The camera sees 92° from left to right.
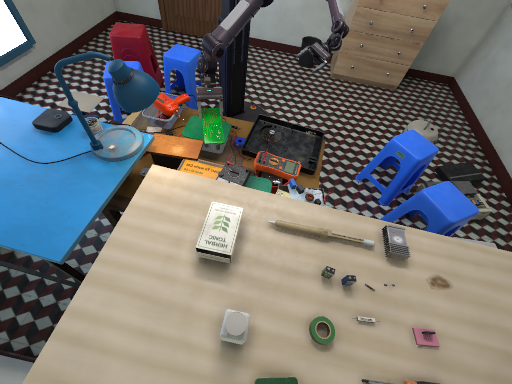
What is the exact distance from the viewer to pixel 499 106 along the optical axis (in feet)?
7.82

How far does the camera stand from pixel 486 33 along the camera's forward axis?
8.923ft

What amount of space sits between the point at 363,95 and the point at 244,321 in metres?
2.94

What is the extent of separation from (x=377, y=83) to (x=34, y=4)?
3.52 metres

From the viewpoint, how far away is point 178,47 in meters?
2.12

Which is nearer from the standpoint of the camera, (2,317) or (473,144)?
(2,317)

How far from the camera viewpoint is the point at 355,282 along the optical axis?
0.73 metres

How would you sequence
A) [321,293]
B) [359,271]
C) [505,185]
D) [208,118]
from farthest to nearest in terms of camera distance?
1. [505,185]
2. [208,118]
3. [359,271]
4. [321,293]

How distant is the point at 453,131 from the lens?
8.535 feet

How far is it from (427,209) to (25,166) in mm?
1892

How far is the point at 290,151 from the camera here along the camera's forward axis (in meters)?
1.31

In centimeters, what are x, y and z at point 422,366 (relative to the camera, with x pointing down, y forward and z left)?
(43.7, 62.3, -41.7)

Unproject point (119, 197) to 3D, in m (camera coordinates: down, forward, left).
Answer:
(0.023, 1.049, 0.576)

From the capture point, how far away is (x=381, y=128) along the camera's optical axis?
8.214ft

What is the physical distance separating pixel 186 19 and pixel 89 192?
3169 millimetres

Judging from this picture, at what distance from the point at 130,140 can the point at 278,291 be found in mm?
785

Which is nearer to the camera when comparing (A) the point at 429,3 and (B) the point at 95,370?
(B) the point at 95,370

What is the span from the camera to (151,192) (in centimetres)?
84.0

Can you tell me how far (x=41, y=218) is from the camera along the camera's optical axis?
2.517 ft

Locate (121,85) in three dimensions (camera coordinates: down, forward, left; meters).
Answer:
(-0.325, 0.759, 0.411)

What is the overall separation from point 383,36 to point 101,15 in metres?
3.25

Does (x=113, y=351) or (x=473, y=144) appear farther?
(x=473, y=144)

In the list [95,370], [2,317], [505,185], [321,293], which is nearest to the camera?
[95,370]
